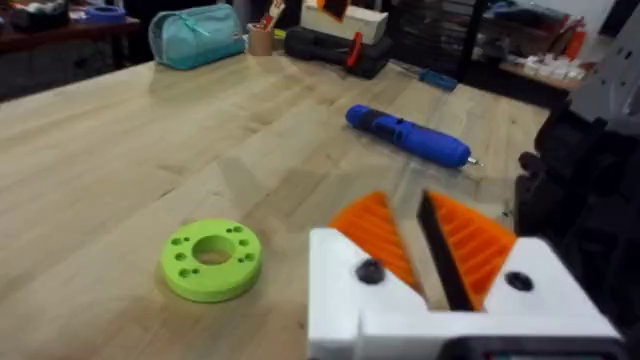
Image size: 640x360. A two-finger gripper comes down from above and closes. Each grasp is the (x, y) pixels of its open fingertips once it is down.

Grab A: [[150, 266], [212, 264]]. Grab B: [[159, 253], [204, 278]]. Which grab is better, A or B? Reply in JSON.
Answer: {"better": "A", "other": "finger_hits_object"}

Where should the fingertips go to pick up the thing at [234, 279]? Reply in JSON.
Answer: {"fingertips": [[214, 262], [271, 258]]}

